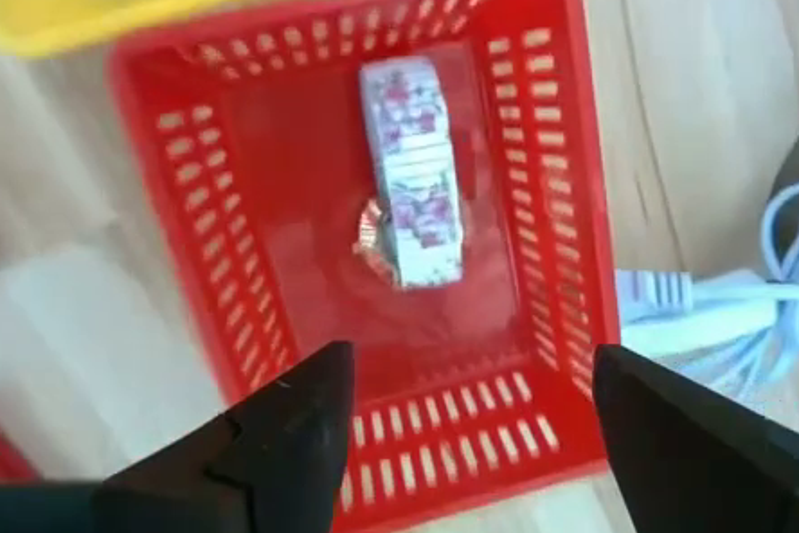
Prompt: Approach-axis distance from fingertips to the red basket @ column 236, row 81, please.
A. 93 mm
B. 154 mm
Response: A

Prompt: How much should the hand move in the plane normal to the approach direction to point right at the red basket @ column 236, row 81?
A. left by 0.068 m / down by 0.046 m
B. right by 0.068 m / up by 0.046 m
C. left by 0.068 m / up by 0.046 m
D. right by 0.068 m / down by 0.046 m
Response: C

